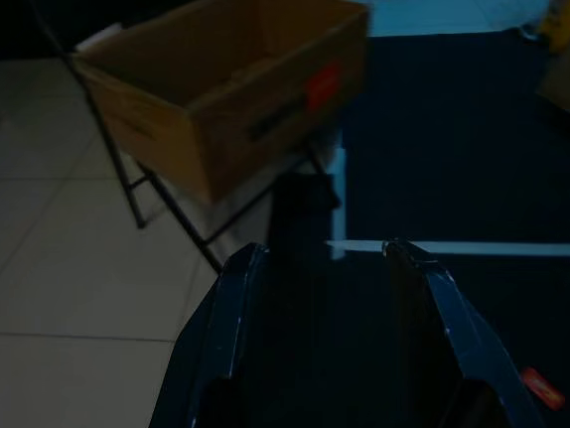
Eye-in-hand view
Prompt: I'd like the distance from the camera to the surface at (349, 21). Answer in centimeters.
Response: 63.3 cm

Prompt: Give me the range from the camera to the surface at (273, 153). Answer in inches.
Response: 25.4 in

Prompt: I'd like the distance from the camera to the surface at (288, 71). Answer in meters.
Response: 0.569 m

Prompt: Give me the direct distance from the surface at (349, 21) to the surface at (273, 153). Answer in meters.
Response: 0.242 m

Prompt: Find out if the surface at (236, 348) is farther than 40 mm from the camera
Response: yep

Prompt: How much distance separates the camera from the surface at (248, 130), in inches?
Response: 22.4 in

